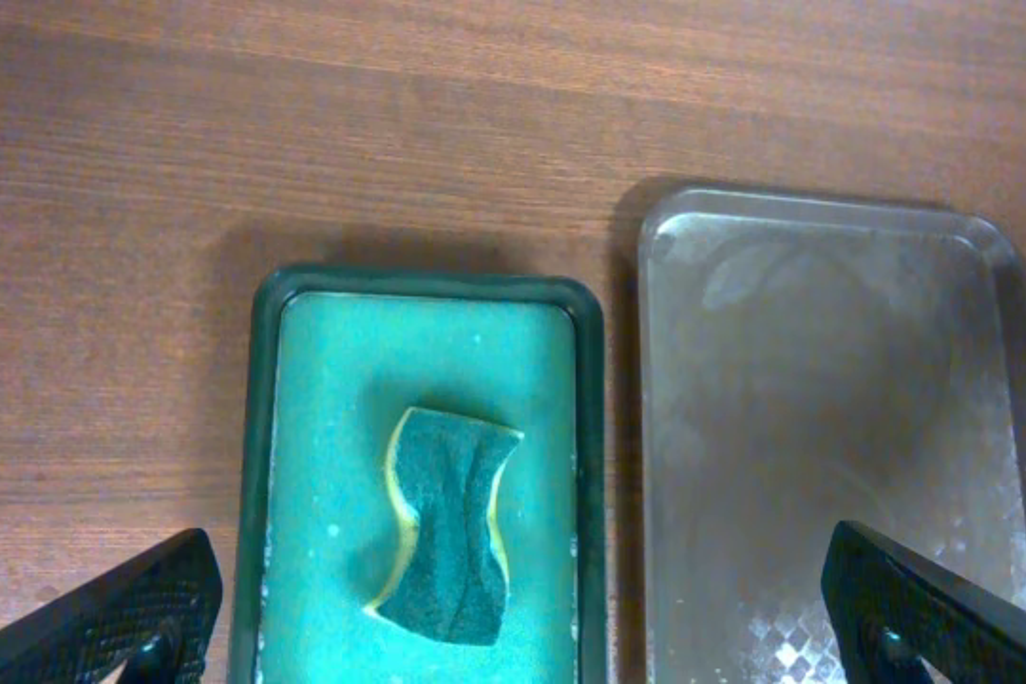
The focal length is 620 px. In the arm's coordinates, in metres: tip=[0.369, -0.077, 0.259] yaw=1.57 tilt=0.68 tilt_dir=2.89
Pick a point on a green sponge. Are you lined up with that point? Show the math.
Green sponge: pixel (441, 597)
Where the gripper would land if lowered straight down: (437, 494)
Gap right in the picture: about 0.004 m
Gap up in the picture: about -0.052 m
Picture right, in the arm's axes = (cos(yaw), sin(yaw)) = (cos(1.57), sin(1.57)) = (0.001, 1.000)
Picture up, in the arm's axes = (-sin(yaw), cos(yaw)) = (-1.000, 0.001)
Move = gap right * picture right + gap up * picture up = 0.004 * (0.001, 1.000) + (-0.052) * (-1.000, 0.001) = (0.052, 0.004) m
Goal = tip + move = (0.369, -0.077) + (0.052, 0.004) = (0.421, -0.073) m
Distance to move = sqrt(0.052^2 + 0.004^2) = 0.052 m
Lined up (within 0.02 m)? 0.052 >= 0.02, so no
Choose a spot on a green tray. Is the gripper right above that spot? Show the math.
Green tray: pixel (303, 278)
Where the gripper would land if lowered straight down: (437, 494)
Gap right in the picture: about -0.078 m
Gap up in the picture: about 0.116 m
Picture right, in the arm's axes = (cos(yaw), sin(yaw)) = (cos(1.57), sin(1.57)) = (0.001, 1.000)
Picture up, in the arm's axes = (-sin(yaw), cos(yaw)) = (-1.000, 0.001)
Move = gap right * picture right + gap up * picture up = -0.078 * (0.001, 1.000) + 0.116 * (-1.000, 0.001) = (-0.116, -0.078) m
Goal = tip + move = (0.369, -0.077) + (-0.116, -0.078) = (0.253, -0.155) m
Distance to move = sqrt((-0.116)^2 + (-0.078)^2) = 0.140 m
Lined up (within 0.02 m)? 0.140 >= 0.02, so no
